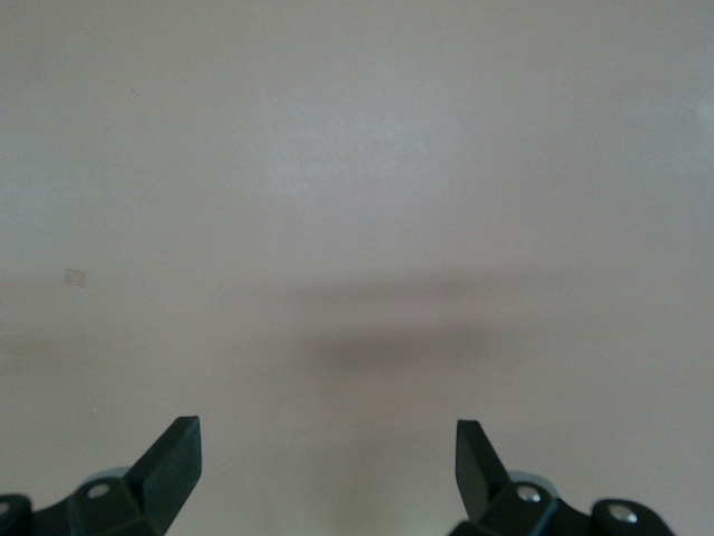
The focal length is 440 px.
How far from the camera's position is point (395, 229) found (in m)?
0.565

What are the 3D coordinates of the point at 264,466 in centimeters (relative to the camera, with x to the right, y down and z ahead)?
(-13.3, 28.5, 62.0)

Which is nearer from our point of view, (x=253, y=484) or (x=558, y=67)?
(x=558, y=67)

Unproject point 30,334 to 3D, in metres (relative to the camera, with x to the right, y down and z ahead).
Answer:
(-0.455, 0.092, 0.604)

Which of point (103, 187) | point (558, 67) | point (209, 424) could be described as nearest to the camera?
point (558, 67)

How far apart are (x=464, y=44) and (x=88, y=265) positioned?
56.7 cm

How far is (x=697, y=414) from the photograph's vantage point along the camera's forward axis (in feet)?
1.918

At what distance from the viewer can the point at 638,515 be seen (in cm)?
9.3

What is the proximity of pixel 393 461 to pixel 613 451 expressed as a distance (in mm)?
308

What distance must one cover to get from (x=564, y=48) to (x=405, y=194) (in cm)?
26.0

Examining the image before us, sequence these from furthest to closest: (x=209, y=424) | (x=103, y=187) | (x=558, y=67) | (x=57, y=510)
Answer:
(x=209, y=424), (x=103, y=187), (x=558, y=67), (x=57, y=510)

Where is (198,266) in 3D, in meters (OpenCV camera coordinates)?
(-0.212, -0.001, 0.582)

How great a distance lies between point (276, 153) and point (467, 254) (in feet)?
0.914

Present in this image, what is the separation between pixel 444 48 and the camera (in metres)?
0.530

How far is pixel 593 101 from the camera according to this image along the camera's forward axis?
533 millimetres

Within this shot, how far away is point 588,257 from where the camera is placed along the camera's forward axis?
1.841 feet

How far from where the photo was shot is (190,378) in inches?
23.80

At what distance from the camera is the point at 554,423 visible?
59.4cm

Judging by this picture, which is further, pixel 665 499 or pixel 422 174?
pixel 665 499

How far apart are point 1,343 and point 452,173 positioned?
0.662 meters

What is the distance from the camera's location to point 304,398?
60.3 centimetres

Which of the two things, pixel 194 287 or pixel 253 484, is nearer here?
pixel 194 287

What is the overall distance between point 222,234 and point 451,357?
1.141ft
